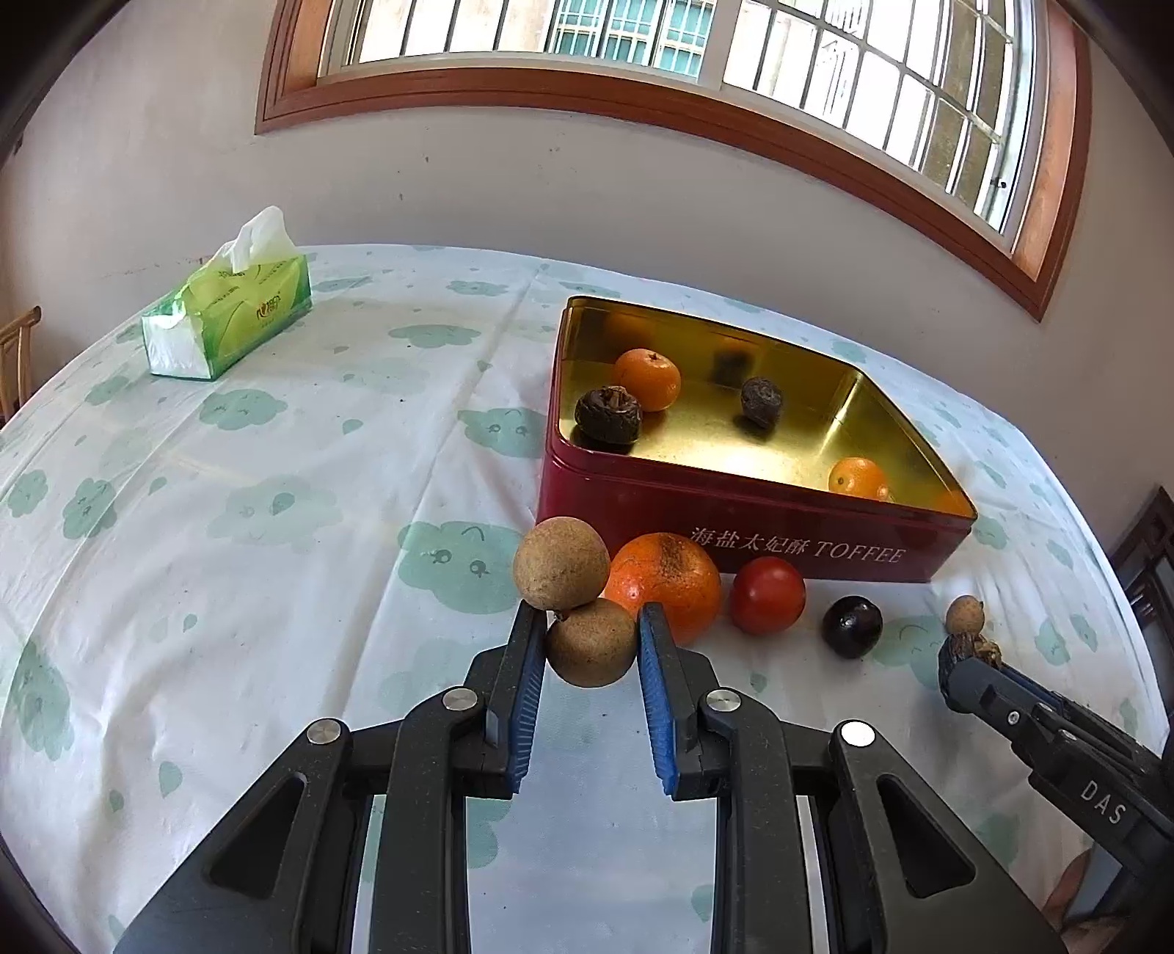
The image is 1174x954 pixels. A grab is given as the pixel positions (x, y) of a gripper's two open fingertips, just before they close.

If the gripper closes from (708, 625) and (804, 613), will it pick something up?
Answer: Yes

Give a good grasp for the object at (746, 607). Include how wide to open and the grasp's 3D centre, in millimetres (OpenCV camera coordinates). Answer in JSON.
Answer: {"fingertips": [[692, 619], [814, 613]], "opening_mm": 60, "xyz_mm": [68, 48, 169]}

